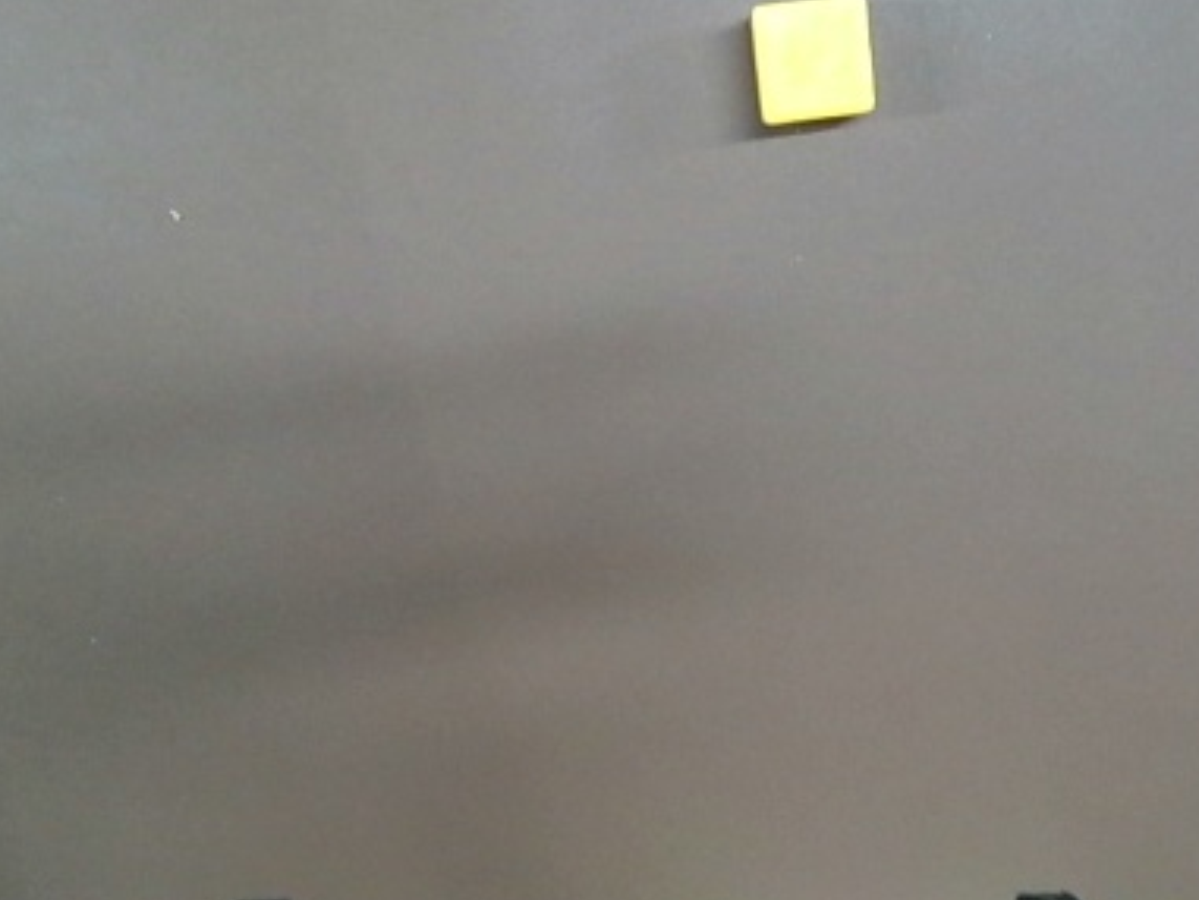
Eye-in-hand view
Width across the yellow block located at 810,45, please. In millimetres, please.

50 mm

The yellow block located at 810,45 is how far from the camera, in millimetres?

531 mm

